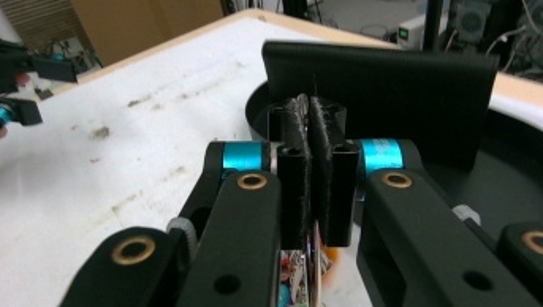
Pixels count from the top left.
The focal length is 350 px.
Guess how far the surface at x=520, y=22 is from the lens. Answer: about 139.4 centimeters
The surface at x=527, y=16 closer than 200 centimeters to the lens? Return a boolean. Answer: true
Which of these is closer to the viewer: the surface at x=171, y=155 or the surface at x=165, y=121? Answer: the surface at x=171, y=155
For the surface at x=488, y=144 and the surface at x=334, y=18, which is farther from the camera? Answer: the surface at x=334, y=18
